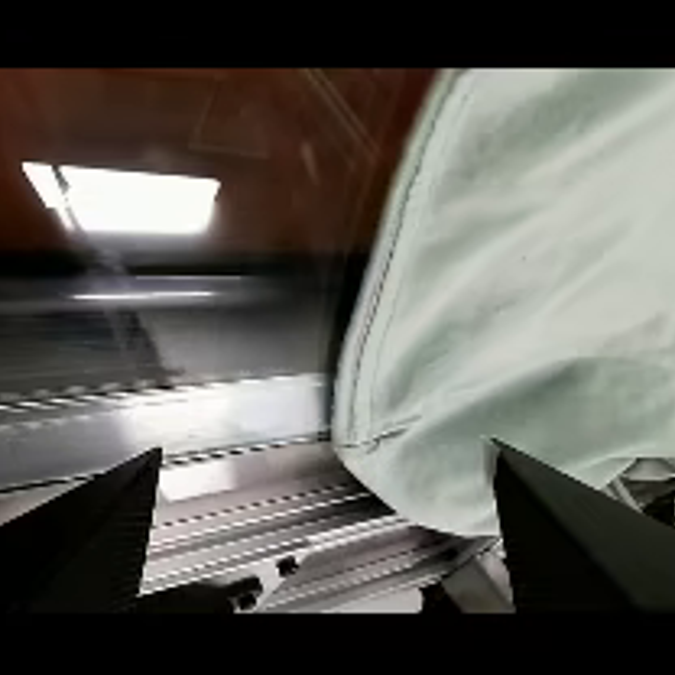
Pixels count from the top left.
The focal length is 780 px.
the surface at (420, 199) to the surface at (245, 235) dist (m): 0.05
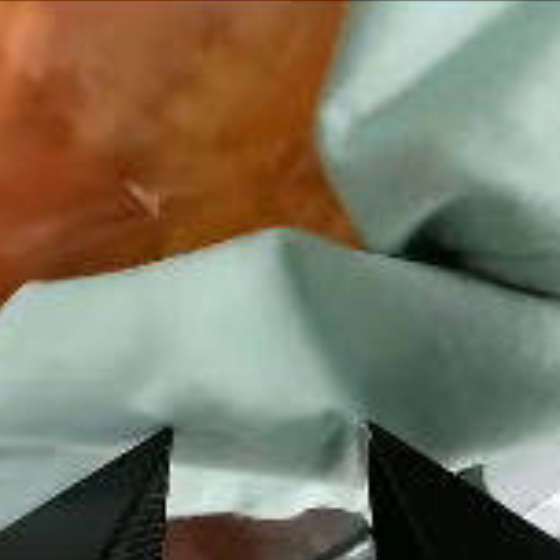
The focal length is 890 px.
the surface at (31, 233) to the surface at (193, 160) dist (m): 0.03
